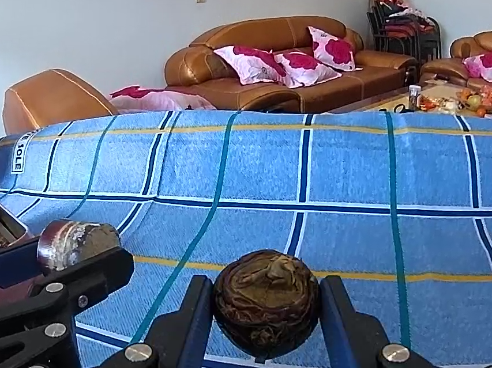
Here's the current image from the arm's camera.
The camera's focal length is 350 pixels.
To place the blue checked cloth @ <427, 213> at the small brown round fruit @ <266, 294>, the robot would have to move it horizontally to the left in the image.
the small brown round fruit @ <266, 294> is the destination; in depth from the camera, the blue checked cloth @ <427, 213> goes closer
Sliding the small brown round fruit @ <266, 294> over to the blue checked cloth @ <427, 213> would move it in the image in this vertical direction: up.
